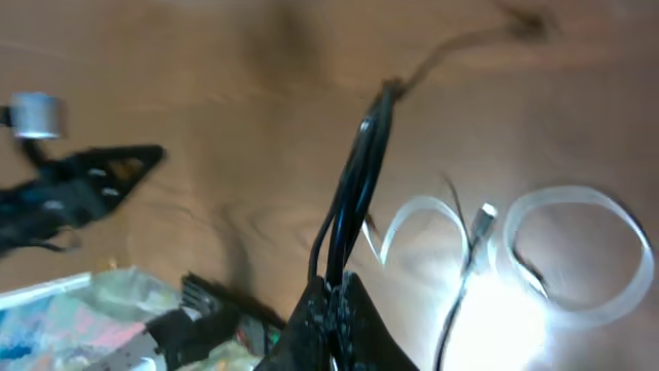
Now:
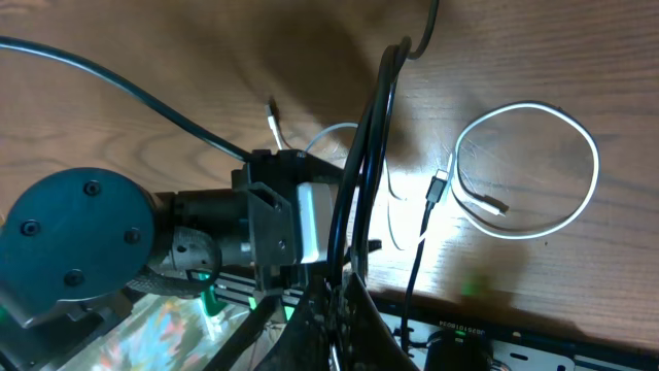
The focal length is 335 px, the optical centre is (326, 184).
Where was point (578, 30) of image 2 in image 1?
out of view
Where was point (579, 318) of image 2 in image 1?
out of view
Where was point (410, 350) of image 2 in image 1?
on the gripper
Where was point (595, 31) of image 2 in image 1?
out of view
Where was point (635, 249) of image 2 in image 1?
out of view
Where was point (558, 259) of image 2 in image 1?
out of view
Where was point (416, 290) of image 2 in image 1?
out of view
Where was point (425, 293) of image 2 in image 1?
out of view
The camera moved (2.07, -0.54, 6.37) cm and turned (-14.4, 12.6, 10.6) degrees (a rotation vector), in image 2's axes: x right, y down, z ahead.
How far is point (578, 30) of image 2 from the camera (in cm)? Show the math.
Same point in image 1: out of view, so can't triangulate
Depth ≈ 23.8 cm
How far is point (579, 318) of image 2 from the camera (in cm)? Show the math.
Same point in image 1: out of view, so can't triangulate
Depth ≈ 31.9 cm
